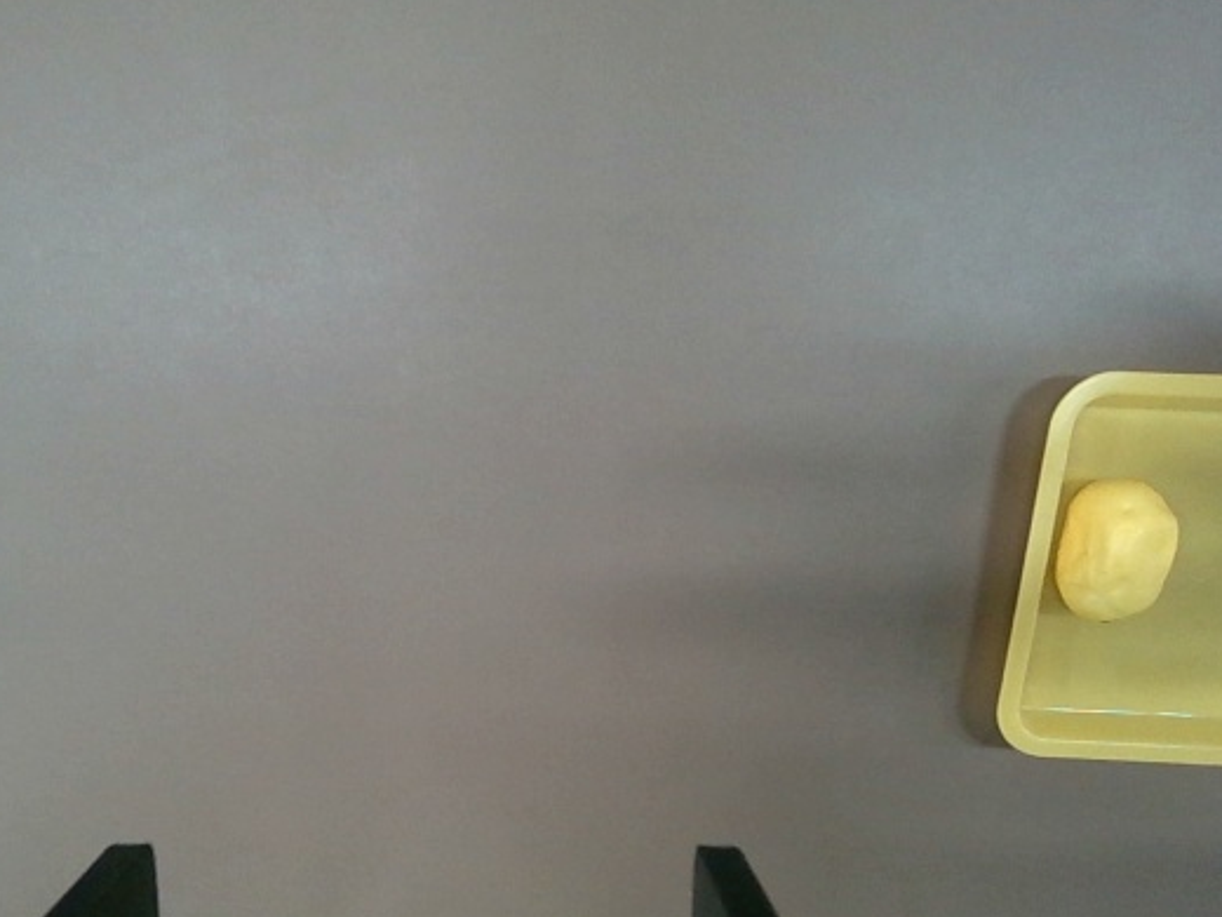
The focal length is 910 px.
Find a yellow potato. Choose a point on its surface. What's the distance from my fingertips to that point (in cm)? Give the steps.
Where the fingertips would meet: at (427, 907), depth ≈ 16.4 cm
Yellow potato: at (1117, 551), depth ≈ 56.4 cm
Ahead = object depth - fingertip depth = 56.4 - 16.4 = 40.0 cm
Right of the fingertips ≈ 40.6 cm
Down from the fingertips ≈ -6.9 cm
Total distance = √(ahead² + right² + down²) = √(40.0² + 40.6² + (-6.9)²) = 57.4 cm
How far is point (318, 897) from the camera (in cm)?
69.2
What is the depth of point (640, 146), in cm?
56.5
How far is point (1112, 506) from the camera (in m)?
0.565
